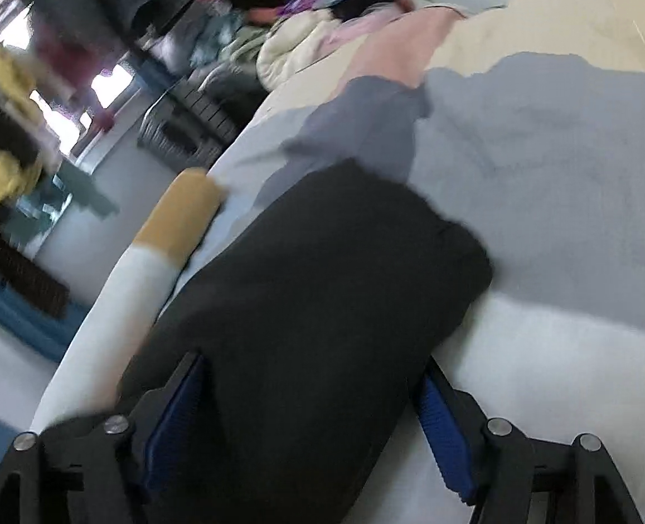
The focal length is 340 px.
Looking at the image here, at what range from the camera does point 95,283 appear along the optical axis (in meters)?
1.739

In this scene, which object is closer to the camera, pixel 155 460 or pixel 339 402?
pixel 155 460

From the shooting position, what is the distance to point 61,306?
101.0cm

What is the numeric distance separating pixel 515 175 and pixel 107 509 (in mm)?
188

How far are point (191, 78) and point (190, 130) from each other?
0.301 metres

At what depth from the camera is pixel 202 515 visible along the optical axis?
3.80 inches

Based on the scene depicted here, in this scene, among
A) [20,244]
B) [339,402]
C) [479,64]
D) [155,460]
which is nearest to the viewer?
[155,460]

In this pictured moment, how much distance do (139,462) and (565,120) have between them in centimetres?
21.5

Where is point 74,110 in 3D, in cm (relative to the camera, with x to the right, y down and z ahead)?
(-98.9, -62.0, 101.4)

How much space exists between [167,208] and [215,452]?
33.9 centimetres

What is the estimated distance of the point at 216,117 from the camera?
141.7 centimetres

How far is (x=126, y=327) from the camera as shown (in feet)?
0.995

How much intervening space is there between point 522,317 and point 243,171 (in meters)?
0.407

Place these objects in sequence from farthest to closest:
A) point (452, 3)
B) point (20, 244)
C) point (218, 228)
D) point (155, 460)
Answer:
point (20, 244), point (452, 3), point (218, 228), point (155, 460)

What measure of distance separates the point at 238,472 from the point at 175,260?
29.3 cm

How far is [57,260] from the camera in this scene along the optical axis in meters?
1.573

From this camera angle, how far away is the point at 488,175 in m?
0.156

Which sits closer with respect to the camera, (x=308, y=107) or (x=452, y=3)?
(x=308, y=107)

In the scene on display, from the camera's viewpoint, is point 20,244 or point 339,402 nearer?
point 339,402

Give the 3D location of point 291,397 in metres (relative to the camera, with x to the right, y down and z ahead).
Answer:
(-0.010, 0.046, 0.110)

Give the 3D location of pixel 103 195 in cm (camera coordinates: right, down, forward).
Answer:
(-94.7, -29.5, 125.2)

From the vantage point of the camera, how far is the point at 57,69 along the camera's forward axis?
91.5cm

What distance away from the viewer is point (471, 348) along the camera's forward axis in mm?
117
